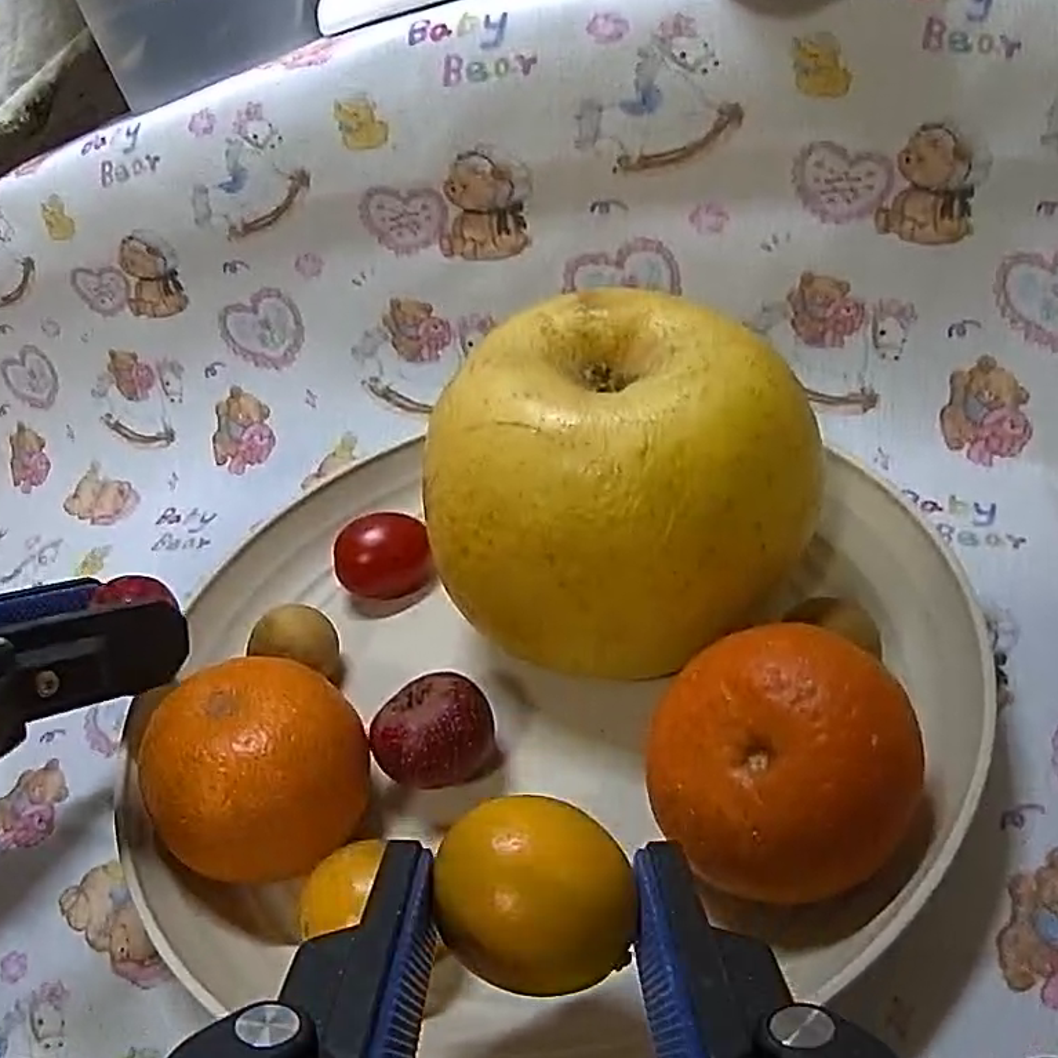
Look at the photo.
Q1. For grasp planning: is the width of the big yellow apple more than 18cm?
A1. Nope.

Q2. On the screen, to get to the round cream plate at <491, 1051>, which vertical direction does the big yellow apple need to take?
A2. Down.

